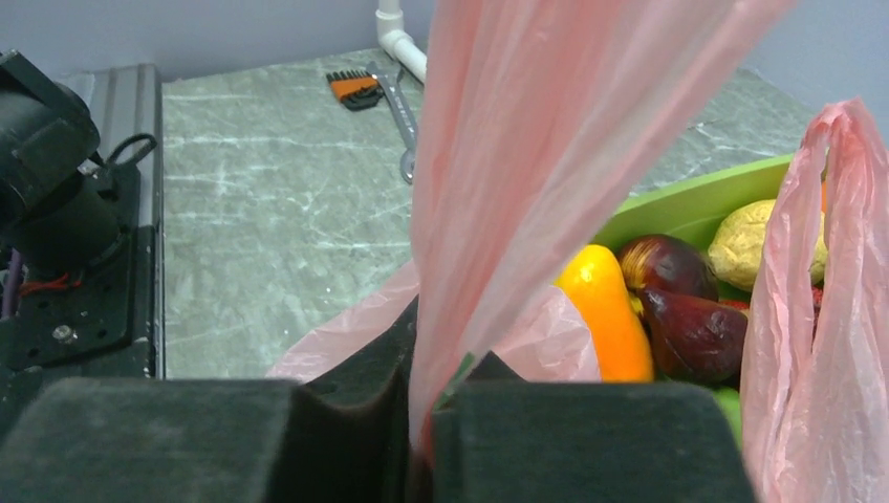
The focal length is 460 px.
Query: Determine which is closer to the fingertips between the small wrench and the bag at x=812, y=385.
1) the small wrench
2) the bag
Result: 2) the bag
